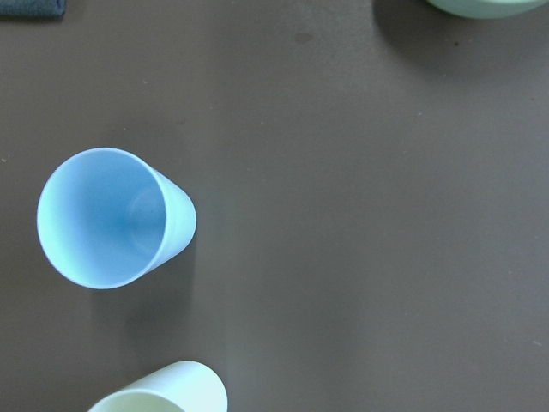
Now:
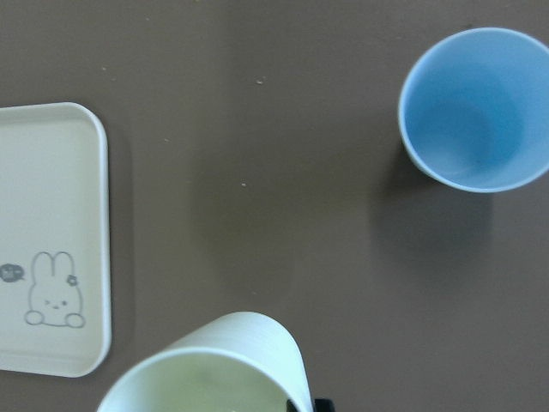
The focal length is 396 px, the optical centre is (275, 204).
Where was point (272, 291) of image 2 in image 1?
[3, 359]
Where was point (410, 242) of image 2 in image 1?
[124, 313]
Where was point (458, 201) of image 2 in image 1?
[165, 276]
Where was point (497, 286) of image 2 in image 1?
[193, 354]
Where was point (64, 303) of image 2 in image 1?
out of view
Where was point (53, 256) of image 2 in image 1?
out of view
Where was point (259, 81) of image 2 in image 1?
[2, 159]
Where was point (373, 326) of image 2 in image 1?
[90, 392]
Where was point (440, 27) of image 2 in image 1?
[157, 121]
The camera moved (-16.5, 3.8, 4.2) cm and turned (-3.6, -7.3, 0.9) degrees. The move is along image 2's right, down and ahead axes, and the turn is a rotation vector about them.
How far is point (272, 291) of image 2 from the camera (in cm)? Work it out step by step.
In image 1: (3, 359)
Lens distortion: small
Without the rotation = (3, 359) rotated by (3.6, 7.3, -0.9) degrees = (78, 324)
Shift in x = 78 - 272 = -194 px
Pixels from centre = 78 - 275 = -197 px
Depth = (focal length × move right - pixels from centre × move ahead) / shift = (396 × (-16.5) - (-197) × 4.2) / (-194) = (-6534 - (-827.4)) / (-194) = -5706.6 / (-194) = 29.4 cm
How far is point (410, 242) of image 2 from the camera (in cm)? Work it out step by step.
In image 1: (124, 313)
Lens distortion: small
Without the rotation = (124, 313) rotated by (3.6, 7.3, -0.9) degrees = (183, 285)
Shift in x = 183 - 410 = -227 px
Pixels from centre = 183 - 275 = -92 px
Depth = (focal length × move right - pixels from centre × move ahead) / shift = (396 × (-16.5) - (-92) × 4.2) / (-227) = (-6534 - (-386.4)) / (-227) = -6147.6 / (-227) = 27.1 cm
